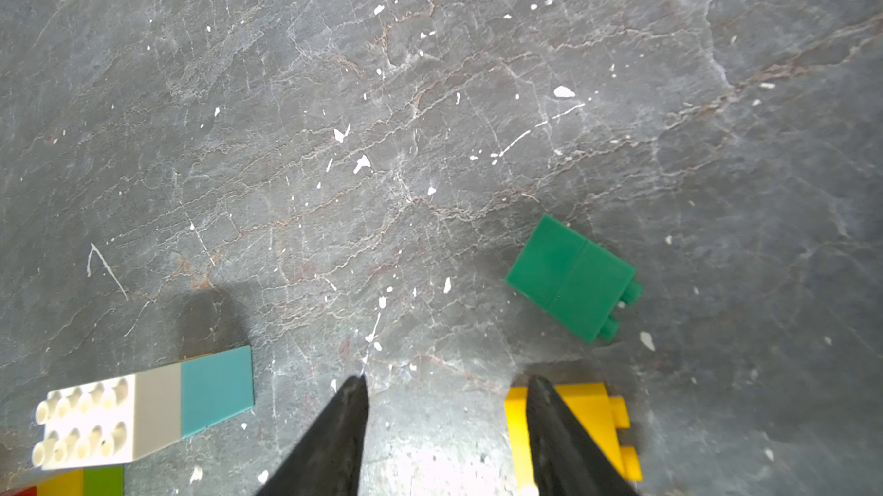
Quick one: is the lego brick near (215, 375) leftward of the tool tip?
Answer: Yes.
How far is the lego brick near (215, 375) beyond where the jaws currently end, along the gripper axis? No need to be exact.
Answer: 2 inches.
